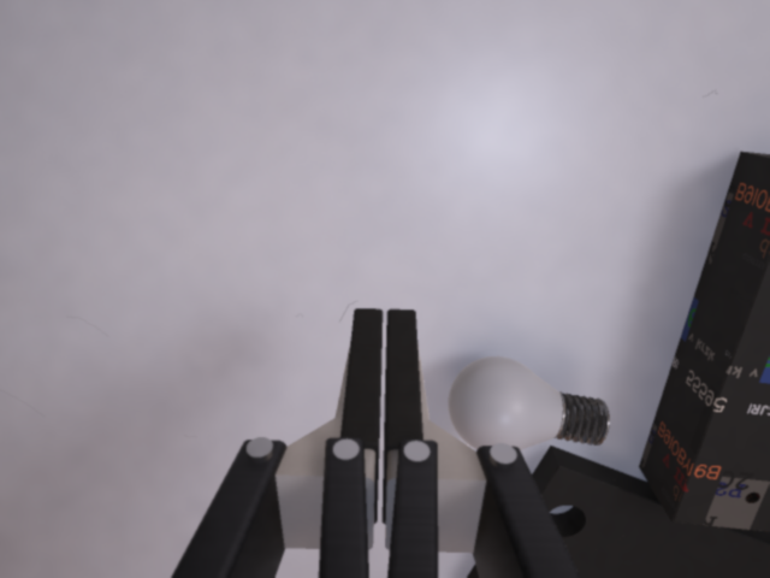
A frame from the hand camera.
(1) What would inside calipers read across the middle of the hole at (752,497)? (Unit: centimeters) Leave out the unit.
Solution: 0.5
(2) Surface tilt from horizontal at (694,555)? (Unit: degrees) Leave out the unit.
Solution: 0
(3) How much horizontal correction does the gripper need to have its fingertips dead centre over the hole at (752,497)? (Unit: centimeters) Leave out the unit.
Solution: 14.5
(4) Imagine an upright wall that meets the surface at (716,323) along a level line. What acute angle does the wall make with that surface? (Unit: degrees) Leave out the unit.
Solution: 0
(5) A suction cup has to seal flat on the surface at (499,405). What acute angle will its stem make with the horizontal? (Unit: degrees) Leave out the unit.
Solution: 57
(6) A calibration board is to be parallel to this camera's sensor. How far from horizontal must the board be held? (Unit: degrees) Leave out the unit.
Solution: 21
